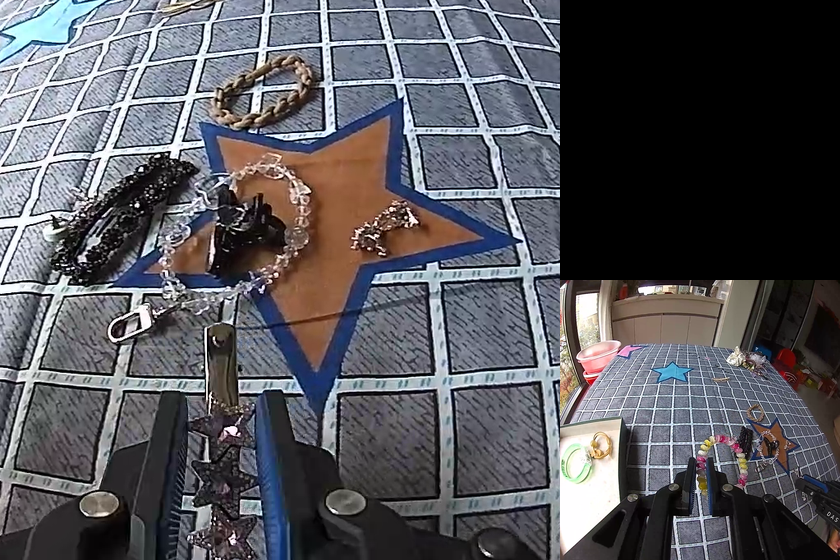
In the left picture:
### Guess how far the point at <89, 28> is from the lens. A rough figure will do.
350 millimetres

### I want to know how far the purple star hair clip located at <223, 481> is from the camera. A rough figure will do.
109 millimetres

### What's the spatial distance between the purple star hair clip located at <223, 481> and the black glitter clip located at <125, 219>? A rough figure will do.
140 millimetres

### Can you measure the point at <557, 155> to the point at <525, 522>? A rough figure will do.
164 millimetres

### Tell me whether the point at <0, 455> is closer to the camera than the point at <7, 290>. Reply YES or NO.
YES

### Which lies at a shorter distance from the camera: the point at <525, 522> or the point at <557, 155>?
The point at <525, 522>

### Using depth, how far is the point at <0, 455> from the point at <89, 28>? A rough figure will do.
332 millimetres

